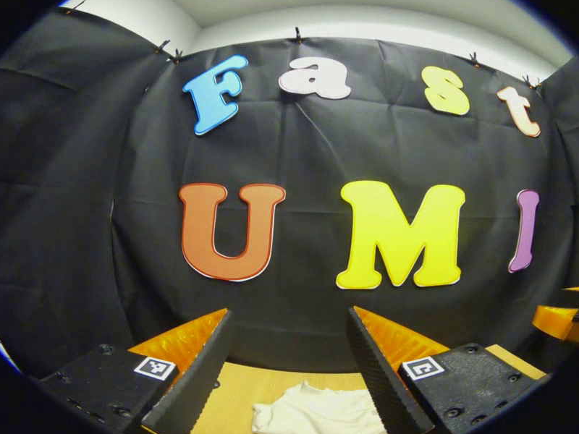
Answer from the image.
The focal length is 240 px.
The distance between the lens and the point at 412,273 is 39.0 centimetres.
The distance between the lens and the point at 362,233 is 40.4 centimetres.
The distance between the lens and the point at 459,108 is 39.7 centimetres.
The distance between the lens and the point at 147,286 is 47.8 centimetres.
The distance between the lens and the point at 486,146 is 39.3 centimetres.
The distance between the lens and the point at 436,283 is 38.3 centimetres.
